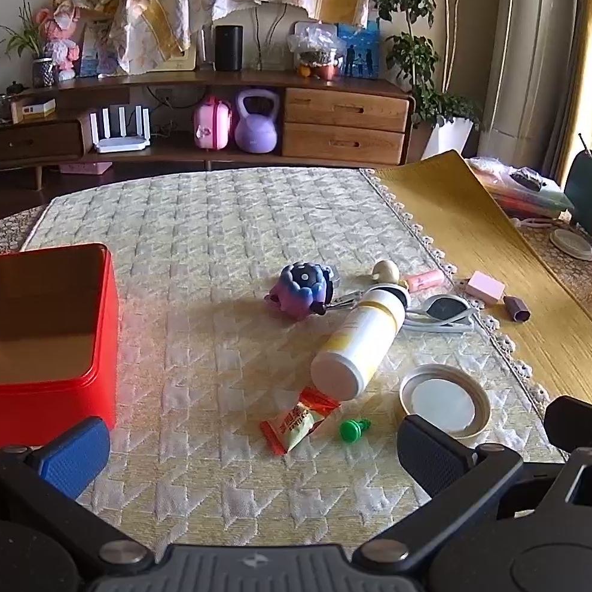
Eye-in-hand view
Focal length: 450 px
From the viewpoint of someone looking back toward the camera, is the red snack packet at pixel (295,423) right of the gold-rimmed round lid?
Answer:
yes
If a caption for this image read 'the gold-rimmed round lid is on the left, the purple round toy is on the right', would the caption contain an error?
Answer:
yes
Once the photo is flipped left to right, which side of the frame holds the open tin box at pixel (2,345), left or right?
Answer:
right
